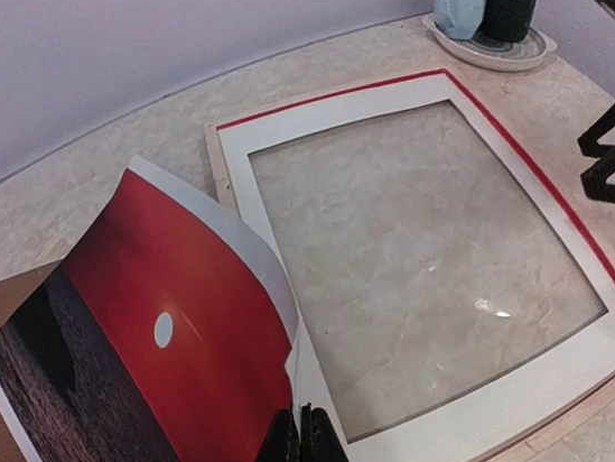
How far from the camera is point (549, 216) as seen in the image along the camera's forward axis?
34.6cm

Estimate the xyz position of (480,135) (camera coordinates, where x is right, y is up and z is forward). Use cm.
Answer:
(19.9, 10.9, 41.9)

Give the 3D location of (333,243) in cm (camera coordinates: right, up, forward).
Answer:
(2.3, -1.2, 35.7)

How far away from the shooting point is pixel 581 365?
0.26 meters

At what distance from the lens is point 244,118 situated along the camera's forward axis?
18.35 inches

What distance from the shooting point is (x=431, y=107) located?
1.487 feet

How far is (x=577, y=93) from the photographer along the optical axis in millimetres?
457

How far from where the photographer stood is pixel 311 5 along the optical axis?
1.767 ft

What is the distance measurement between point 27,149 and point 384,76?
52.9cm

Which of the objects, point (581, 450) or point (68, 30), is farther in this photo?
point (68, 30)

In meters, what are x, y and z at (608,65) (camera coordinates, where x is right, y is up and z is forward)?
(0.505, 0.272, 0.486)

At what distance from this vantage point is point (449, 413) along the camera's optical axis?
0.852ft

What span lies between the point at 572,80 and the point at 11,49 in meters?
0.79

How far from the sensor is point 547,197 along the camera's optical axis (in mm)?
360

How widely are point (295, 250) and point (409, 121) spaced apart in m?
0.21

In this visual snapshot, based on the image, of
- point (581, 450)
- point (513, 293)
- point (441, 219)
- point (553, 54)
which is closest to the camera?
point (581, 450)

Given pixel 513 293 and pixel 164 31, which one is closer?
pixel 513 293

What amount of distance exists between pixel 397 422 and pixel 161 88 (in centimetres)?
52.4

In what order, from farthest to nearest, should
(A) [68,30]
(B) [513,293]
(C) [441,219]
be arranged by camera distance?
(A) [68,30] > (C) [441,219] > (B) [513,293]

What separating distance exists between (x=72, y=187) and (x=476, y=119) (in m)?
0.51

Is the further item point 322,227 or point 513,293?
point 322,227

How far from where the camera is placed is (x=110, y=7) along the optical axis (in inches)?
16.09
